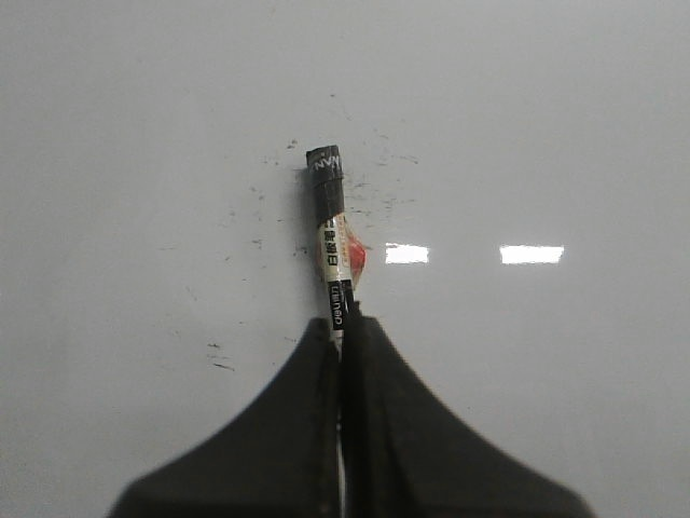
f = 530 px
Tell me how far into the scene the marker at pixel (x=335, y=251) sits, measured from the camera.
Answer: Roughly 305mm.
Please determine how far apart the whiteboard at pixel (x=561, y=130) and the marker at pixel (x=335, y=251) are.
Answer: Roughly 166mm.
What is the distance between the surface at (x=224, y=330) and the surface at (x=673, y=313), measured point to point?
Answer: Roughly 276mm.
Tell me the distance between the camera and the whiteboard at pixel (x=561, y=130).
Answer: Roughly 340mm.
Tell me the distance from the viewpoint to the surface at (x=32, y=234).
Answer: Roughly 332mm.
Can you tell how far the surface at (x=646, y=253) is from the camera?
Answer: Roughly 332mm.
